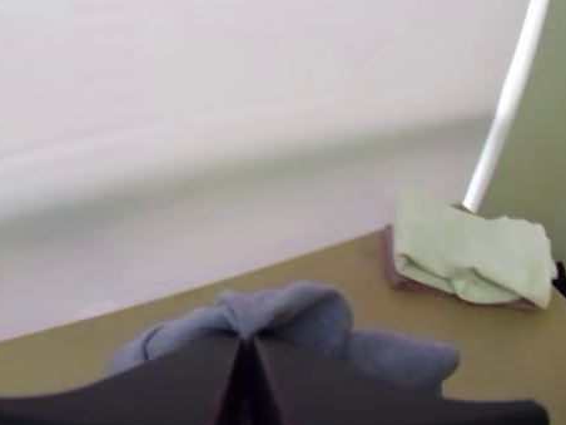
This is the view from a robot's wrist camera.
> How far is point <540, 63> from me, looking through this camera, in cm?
Roughly 92.9 cm from the viewpoint.
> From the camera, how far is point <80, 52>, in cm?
It's 42.2 cm away.
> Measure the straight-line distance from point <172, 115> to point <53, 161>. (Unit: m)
Straight line: 0.164 m.
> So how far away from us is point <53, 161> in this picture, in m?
It's about 0.478 m away.
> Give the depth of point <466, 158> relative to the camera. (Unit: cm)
About 105.2 cm from the camera.
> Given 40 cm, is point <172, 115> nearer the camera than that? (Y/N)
N
